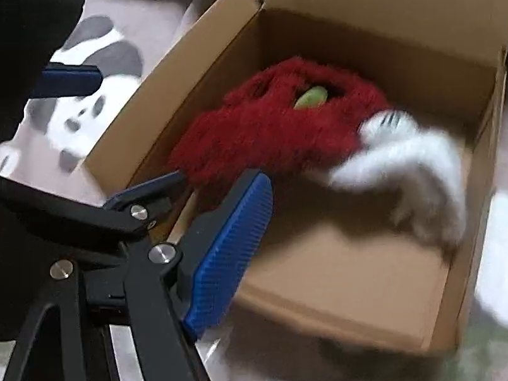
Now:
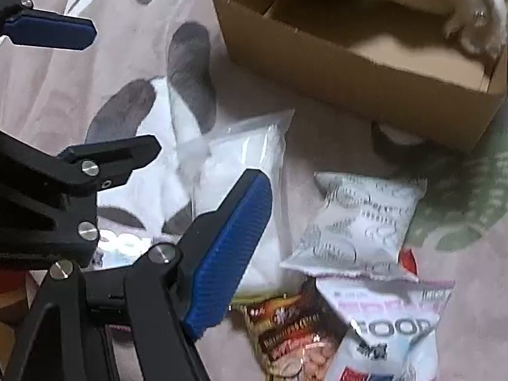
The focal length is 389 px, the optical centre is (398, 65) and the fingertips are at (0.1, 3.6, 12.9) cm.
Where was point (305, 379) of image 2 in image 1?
out of view
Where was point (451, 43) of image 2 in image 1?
[401, 229]
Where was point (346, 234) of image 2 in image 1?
out of view
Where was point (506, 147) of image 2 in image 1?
[469, 343]
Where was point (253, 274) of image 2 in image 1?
out of view
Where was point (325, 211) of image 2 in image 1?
out of view
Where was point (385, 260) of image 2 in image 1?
out of view
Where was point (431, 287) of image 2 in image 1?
out of view
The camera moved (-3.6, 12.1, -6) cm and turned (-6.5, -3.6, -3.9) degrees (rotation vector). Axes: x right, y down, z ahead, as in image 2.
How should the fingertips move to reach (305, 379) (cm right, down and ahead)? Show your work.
Match in image 1: out of view, so can't triangulate
Depth ≈ 19.9 cm
Right of the camera ≈ -6.5 cm
Down from the camera ≈ 21.8 cm
From the fingertips = (right, down, depth) − fingertips = (-6.5, 21.8, 19.9) − (0.1, 3.6, 12.9) = (-6.6, 18.2, 7.0) cm
Between the fingers? no
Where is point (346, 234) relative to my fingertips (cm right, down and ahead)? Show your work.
Match in image 1: out of view, so can't triangulate
Depth ≈ 23.5 cm
Right of the camera ≈ -3.4 cm
Down from the camera ≈ 11.0 cm
From the fingertips = (right, down, depth) − fingertips = (-3.4, 11.0, 23.5) − (0.1, 3.6, 12.9) = (-3.5, 7.4, 10.6) cm
Between the fingers? no
